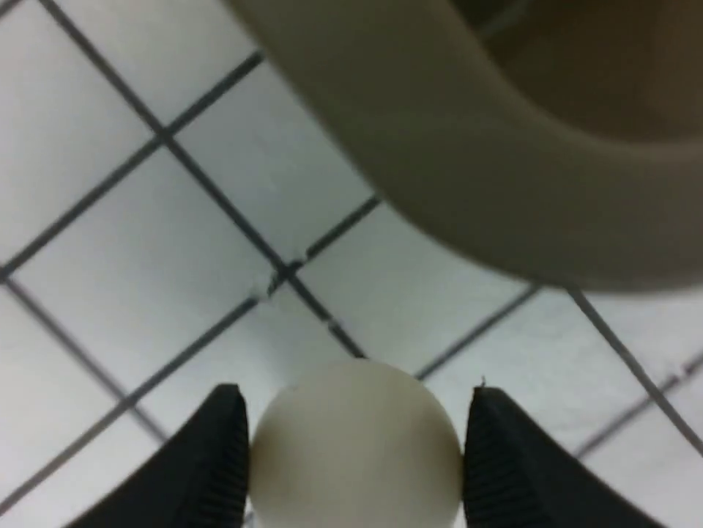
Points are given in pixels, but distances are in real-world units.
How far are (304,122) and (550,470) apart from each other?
0.094 m

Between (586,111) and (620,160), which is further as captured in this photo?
(586,111)

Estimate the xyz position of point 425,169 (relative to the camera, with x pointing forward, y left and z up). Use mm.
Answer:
(61, -7, 9)

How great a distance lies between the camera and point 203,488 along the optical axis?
8.4 cm

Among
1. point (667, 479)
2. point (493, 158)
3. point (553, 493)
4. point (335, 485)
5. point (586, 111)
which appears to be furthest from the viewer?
point (667, 479)

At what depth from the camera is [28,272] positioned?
0.491 feet

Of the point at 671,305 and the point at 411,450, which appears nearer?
the point at 411,450

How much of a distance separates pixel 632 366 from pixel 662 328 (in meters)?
0.012

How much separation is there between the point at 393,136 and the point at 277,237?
0.095 meters

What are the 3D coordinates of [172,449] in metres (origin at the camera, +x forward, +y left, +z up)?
(0.092, 0.025, -0.026)

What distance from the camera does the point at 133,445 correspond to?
0.156m

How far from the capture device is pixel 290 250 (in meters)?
0.154

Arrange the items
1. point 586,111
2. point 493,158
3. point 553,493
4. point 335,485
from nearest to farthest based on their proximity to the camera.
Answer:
point 493,158 < point 553,493 < point 335,485 < point 586,111

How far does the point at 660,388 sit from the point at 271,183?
4.20 inches

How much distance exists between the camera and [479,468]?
0.354 ft

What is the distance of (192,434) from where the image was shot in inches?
3.77

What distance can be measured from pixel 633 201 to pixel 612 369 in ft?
0.364

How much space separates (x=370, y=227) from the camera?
0.506ft

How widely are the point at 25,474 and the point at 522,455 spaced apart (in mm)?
121

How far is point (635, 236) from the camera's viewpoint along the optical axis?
2.47 inches

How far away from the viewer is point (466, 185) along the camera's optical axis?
0.201ft

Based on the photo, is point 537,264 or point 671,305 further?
point 671,305

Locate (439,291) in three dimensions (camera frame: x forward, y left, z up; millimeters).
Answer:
(157, -21, -7)
